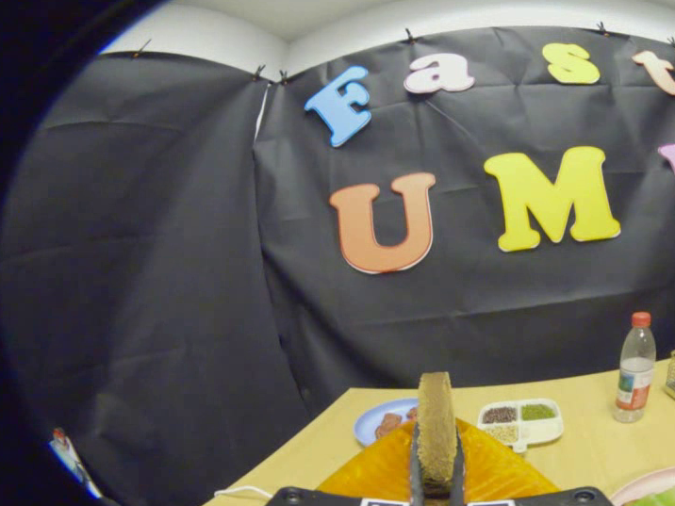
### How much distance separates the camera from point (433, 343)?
It's 0.796 m away.

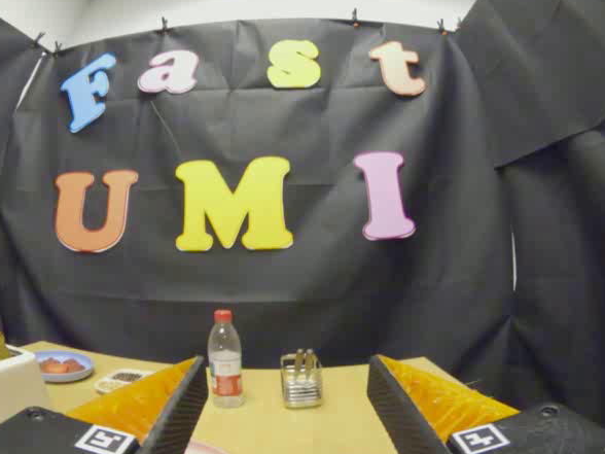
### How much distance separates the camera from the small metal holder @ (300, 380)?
It's 0.575 m away.

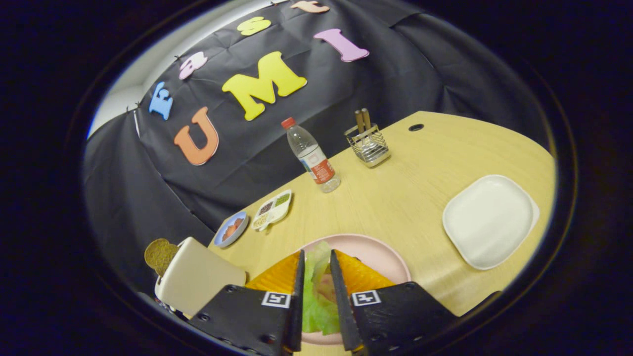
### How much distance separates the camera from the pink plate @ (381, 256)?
It's 0.174 m away.

